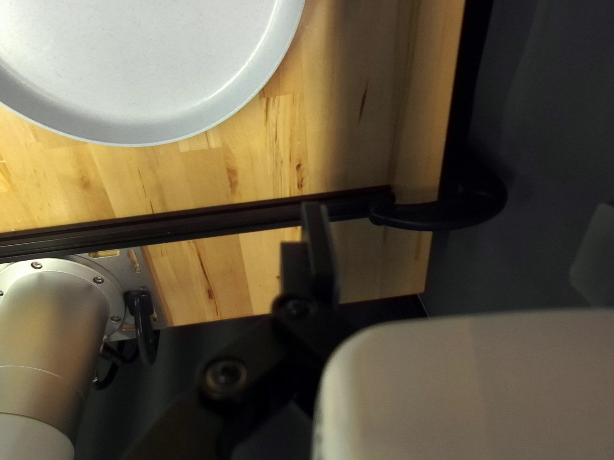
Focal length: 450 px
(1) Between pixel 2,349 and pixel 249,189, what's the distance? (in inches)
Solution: roughly 9.3 in
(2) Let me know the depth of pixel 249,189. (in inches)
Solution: The camera is 15.7 in from pixel 249,189.
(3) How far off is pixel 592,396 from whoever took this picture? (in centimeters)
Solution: 6.8 cm.
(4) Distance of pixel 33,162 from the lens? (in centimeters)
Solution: I'd estimate 35.1 cm.
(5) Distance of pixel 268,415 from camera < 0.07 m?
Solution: no
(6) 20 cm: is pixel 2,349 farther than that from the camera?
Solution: yes
